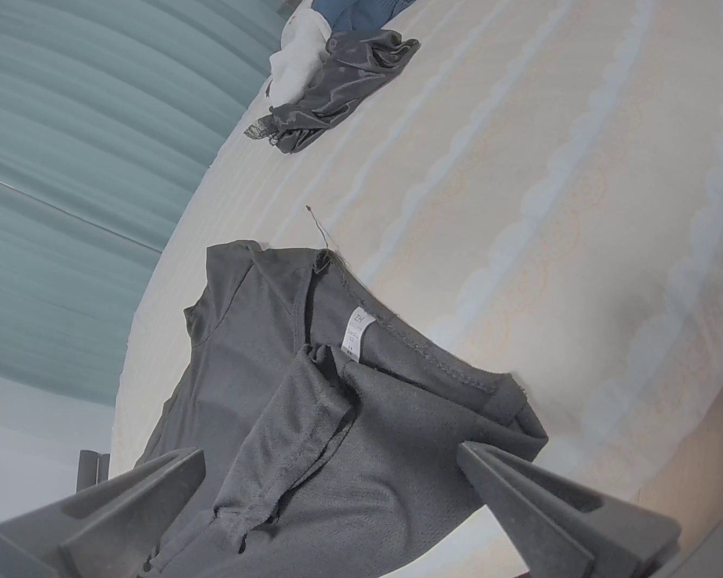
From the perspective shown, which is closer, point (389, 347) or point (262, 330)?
point (389, 347)

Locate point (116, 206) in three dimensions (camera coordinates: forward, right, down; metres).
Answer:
(1.177, -1.349, -0.497)

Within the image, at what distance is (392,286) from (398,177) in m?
0.093

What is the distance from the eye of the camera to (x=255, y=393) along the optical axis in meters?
0.215

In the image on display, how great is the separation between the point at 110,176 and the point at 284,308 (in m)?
1.658

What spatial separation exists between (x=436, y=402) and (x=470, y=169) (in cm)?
14.1

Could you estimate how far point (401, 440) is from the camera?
0.383ft

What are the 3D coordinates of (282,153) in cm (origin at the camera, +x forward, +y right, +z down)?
(42.2, -12.4, -22.4)

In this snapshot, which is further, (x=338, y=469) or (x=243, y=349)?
(x=243, y=349)

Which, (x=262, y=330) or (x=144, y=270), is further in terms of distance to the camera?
(x=144, y=270)

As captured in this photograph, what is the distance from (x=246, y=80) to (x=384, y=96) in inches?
57.25

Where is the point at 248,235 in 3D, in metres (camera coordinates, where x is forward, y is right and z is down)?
(0.376, -0.159, -0.078)

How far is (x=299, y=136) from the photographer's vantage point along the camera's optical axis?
36.1 centimetres

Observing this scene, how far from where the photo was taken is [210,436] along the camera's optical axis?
9.38 inches

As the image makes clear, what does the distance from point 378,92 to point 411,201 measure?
7.65 inches

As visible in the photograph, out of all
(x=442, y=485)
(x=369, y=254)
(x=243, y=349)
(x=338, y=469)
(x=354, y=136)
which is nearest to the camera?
(x=442, y=485)

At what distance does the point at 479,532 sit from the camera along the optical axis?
87 millimetres

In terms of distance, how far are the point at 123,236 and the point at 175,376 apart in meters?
1.460

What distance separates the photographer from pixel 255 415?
20.3 cm

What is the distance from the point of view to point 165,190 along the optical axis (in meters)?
1.297

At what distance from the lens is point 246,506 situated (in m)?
0.144

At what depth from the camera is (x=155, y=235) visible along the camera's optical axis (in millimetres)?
1379

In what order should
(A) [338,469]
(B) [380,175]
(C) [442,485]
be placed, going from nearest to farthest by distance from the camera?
1. (C) [442,485]
2. (A) [338,469]
3. (B) [380,175]
